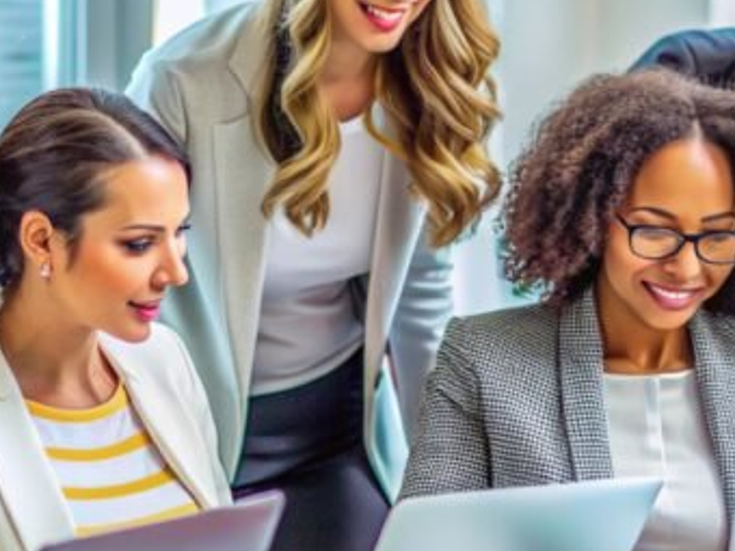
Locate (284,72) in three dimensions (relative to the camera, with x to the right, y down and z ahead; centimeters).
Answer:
(-10, -25, 300)

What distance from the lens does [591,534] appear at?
2.18 metres

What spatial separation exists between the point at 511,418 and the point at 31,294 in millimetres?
541

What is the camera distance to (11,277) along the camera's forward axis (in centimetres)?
261

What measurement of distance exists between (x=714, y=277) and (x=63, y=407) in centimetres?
74

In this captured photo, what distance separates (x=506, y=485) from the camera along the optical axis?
105 inches

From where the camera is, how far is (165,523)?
73.2 inches

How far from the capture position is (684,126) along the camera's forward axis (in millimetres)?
2767

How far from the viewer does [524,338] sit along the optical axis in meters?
2.75

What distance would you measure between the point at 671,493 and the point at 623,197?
13.2 inches

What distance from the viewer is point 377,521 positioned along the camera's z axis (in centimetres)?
312

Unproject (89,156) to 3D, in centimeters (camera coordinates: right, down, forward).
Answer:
(-29, -13, 258)

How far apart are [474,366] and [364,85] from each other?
1.67ft

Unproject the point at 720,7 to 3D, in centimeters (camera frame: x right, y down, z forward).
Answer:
(62, -47, 429)

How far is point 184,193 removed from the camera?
2.61 metres

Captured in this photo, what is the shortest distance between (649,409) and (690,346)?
3.7 inches

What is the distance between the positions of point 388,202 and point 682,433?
1.86 ft

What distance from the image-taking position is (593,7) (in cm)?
447
